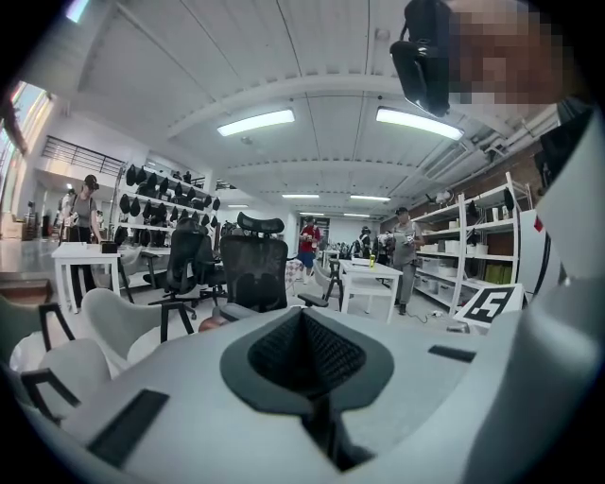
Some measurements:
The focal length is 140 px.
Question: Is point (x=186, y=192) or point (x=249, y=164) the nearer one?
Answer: Point (x=186, y=192).

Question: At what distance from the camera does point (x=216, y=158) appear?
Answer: 3.04 metres.

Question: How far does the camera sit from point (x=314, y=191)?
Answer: 5.11 metres.

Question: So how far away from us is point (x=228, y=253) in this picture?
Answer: 0.87 metres.

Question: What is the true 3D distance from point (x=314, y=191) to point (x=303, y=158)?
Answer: 2.10 metres.

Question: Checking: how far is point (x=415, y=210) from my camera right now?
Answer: 4.14 metres.

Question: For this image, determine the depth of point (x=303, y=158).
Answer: 3.06 metres.

